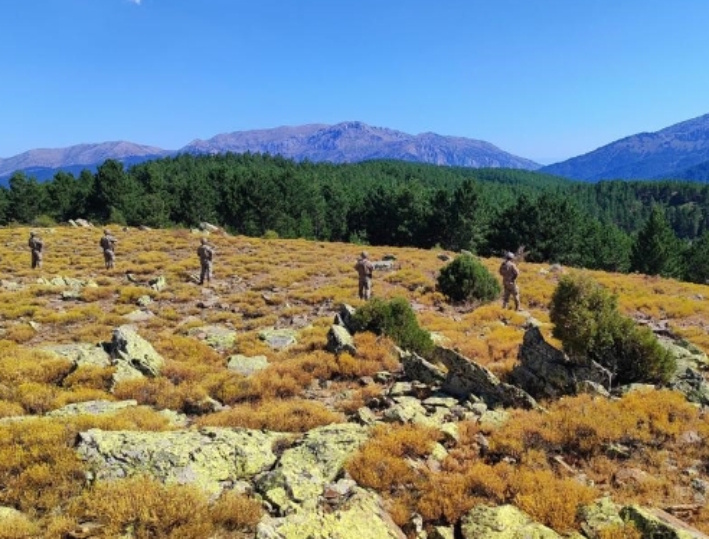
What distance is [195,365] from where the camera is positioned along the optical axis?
15.1m

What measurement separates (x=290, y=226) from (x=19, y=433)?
68.7m

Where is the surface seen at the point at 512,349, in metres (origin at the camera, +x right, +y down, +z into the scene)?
(5.13, 2.59, 16.21)

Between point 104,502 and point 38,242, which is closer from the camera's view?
point 104,502

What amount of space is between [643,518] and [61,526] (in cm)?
754

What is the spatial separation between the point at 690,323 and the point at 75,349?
2401 cm

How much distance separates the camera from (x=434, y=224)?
71.1m

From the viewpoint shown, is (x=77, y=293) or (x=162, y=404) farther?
(x=77, y=293)

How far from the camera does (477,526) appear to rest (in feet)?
22.4

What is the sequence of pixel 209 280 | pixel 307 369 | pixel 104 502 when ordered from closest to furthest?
pixel 104 502 < pixel 307 369 < pixel 209 280

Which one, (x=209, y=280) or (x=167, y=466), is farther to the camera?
(x=209, y=280)

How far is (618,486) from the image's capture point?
7.98 m

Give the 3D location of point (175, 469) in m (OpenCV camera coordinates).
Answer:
(-2.76, 3.08, 8.22)

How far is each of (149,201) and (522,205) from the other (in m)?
53.8

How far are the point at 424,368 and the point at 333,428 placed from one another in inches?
157

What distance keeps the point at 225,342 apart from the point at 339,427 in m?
9.24

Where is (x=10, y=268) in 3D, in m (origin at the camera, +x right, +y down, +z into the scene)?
(-21.76, -0.09, 33.94)

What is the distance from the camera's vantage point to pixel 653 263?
213 feet

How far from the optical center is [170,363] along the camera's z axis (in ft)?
48.4

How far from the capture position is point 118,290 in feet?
88.0

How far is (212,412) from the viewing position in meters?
11.7

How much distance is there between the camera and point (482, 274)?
25.2 m

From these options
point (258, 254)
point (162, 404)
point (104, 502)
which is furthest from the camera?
point (258, 254)
